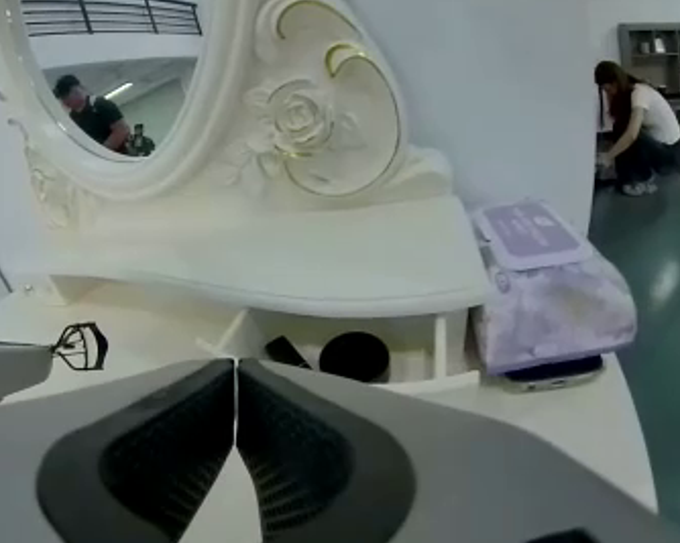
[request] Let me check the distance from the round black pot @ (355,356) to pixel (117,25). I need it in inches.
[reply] 202.6 inches
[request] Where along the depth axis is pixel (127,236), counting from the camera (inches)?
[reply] 14.8 inches
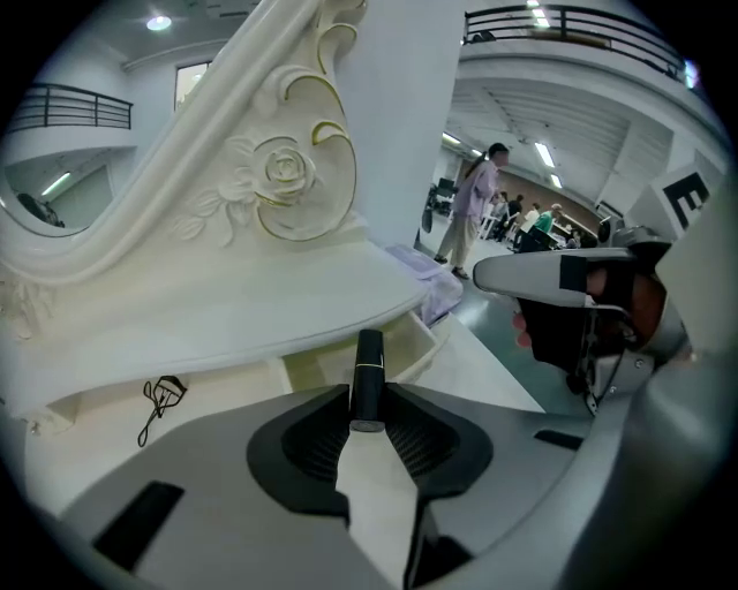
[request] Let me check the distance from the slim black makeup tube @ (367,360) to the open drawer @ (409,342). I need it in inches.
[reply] 3.8 inches
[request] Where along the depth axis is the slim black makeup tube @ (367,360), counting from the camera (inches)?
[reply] 4.5 inches
